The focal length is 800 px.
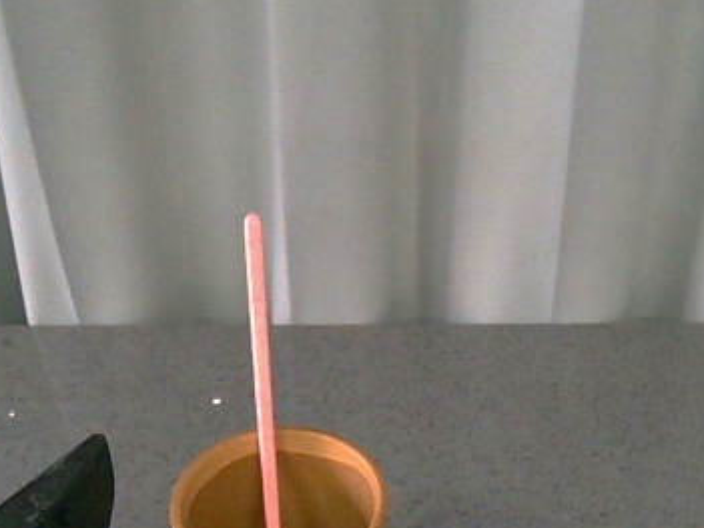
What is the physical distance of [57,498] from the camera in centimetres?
8.4

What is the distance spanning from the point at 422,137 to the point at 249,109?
128 mm

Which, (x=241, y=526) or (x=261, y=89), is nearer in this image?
(x=241, y=526)

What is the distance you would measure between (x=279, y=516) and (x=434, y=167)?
13.56 inches

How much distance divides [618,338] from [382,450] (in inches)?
8.84

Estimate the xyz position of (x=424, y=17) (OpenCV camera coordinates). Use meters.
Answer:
(0.049, -0.168, 0.547)

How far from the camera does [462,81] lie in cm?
56.3

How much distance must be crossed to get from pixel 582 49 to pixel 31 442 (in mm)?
447

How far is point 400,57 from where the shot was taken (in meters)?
0.550

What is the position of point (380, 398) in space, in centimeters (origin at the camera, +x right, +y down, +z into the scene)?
(2.0, 9.5, 56.0)

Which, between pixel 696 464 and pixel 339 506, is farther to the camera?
pixel 696 464

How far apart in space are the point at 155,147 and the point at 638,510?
1.351 ft

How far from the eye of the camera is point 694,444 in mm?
512

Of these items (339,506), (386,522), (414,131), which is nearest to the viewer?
(386,522)

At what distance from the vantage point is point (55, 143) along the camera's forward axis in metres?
0.565

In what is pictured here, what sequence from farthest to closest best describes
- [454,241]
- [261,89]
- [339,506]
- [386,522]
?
[454,241], [261,89], [339,506], [386,522]

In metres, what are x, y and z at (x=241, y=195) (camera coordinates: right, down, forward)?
(-0.086, -0.053, 0.625)

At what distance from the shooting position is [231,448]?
1.078 feet

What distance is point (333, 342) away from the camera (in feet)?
2.044

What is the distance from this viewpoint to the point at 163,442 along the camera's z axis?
1.722 feet

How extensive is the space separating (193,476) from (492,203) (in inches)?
14.04

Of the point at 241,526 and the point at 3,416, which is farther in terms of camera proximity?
the point at 3,416

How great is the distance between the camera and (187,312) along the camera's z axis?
2.213ft
